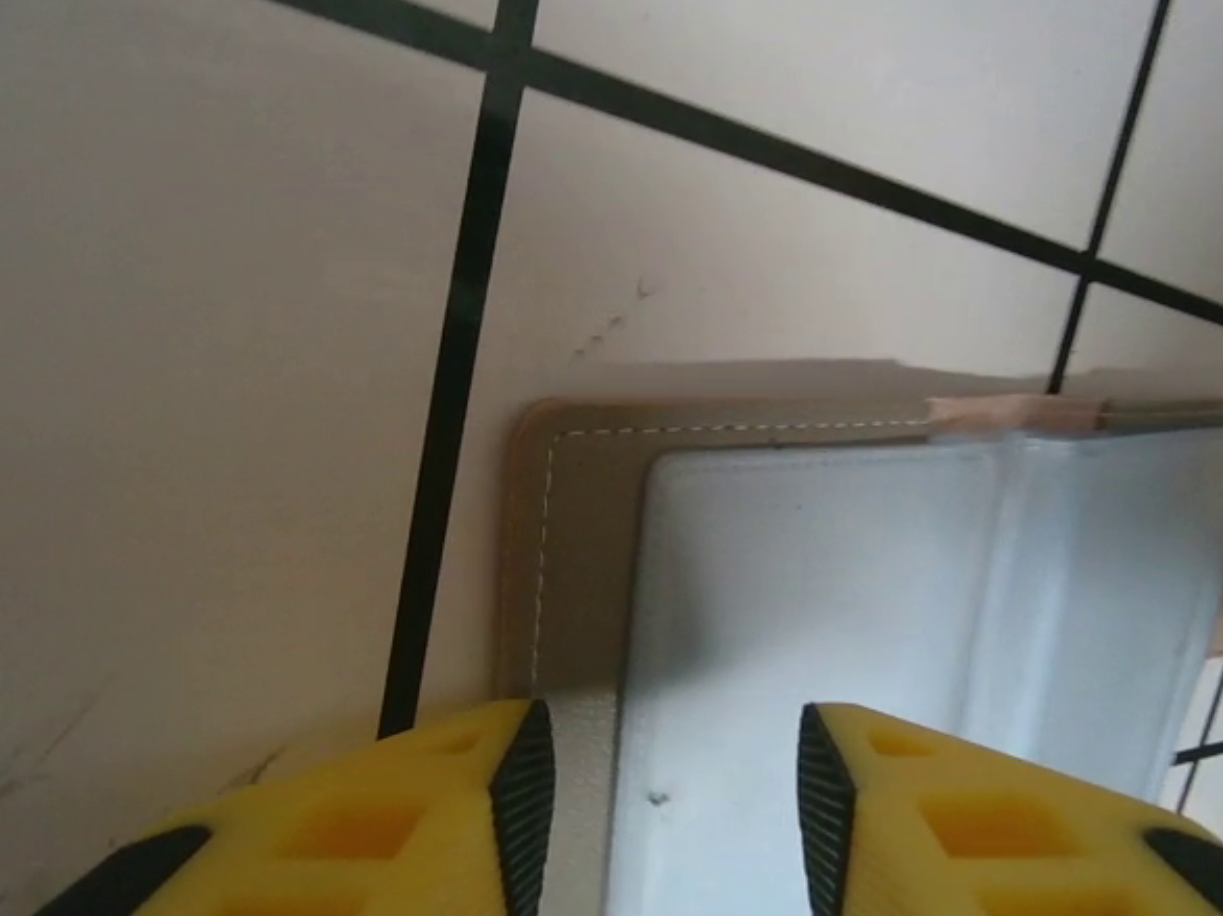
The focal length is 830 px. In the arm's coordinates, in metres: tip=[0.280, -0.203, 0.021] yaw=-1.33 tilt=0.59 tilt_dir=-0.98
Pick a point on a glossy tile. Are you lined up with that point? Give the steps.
Glossy tile: pixel (963, 67)
Where the gripper would land: (655, 719)
Offset right in the image: about 0.052 m
Offset up in the image: about 0.076 m
Image right, in the arm's axes = (cos(yaw), sin(yaw)) = (cos(-1.33), sin(-1.33)) = (0.238, -0.971)
Image up, in the arm's axes = (-sin(yaw), cos(yaw)) = (0.971, 0.238)
Move = offset right * image right + offset up * image up = 0.052 * (0.238, -0.971) + 0.076 * (0.971, 0.238) = (0.086, -0.032) m
Goal = tip + move = (0.280, -0.203) + (0.086, -0.032) = (0.366, -0.235) m
Length of the move = sqrt(0.086^2 + (-0.032)^2) = 0.092 m
Lined up (within 0.02 m)? 0.092 >= 0.02, so no
